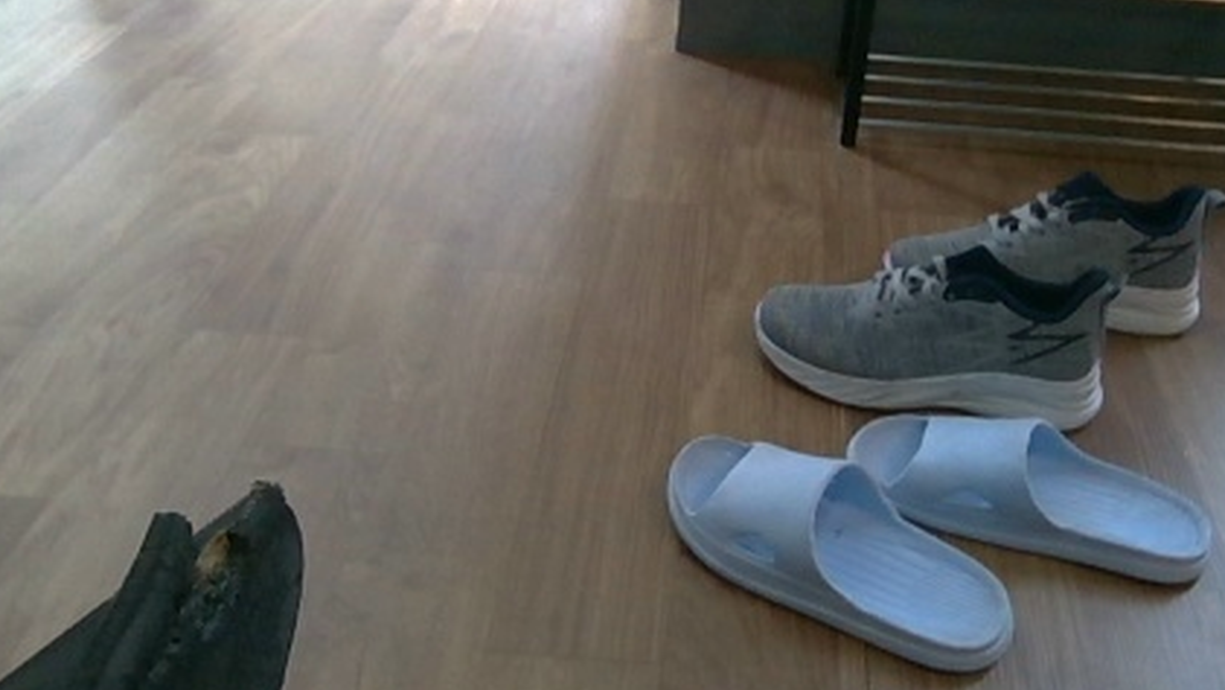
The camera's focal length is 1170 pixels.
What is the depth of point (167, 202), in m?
1.09
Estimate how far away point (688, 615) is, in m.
0.69
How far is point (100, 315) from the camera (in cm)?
93.7
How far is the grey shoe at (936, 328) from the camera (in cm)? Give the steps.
Actual span ≈ 24.9 cm
Edges: (758, 312), (1100, 344)
Apparent span = √((1100 - 758)² + (344 - 312)²) = 343 px
Distance = focal length × actual span / apparent span = 1170 × 24.9 / 343 = 84.9 cm
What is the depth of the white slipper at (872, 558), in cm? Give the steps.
Actual span ≈ 22.5 cm
Edges: (671, 473), (1011, 617)
Apparent span = √((1011 - 671)² + (617 - 473)²) = 369 px
Distance = focal length × actual span / apparent span = 1170 × 22.5 / 369 = 71.3 cm
